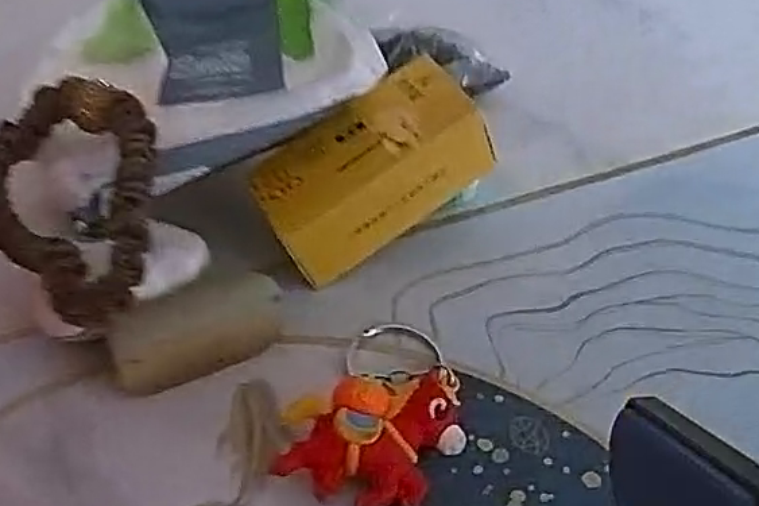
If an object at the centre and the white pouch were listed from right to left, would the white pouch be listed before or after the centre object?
After
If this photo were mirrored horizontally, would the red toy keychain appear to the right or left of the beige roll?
Left
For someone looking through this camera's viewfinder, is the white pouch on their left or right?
Left
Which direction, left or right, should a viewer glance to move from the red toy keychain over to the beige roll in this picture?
Left
